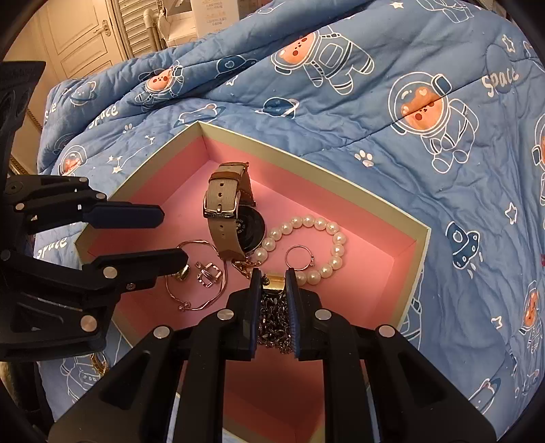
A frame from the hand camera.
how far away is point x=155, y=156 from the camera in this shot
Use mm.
142 mm or so.
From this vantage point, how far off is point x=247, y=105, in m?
0.245 m, roughly.
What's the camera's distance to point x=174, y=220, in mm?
It's about 166 mm away.
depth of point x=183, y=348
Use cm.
That's 6.2 cm.
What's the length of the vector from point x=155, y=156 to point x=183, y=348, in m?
Close to 0.140 m.
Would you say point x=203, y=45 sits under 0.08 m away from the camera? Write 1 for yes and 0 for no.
0
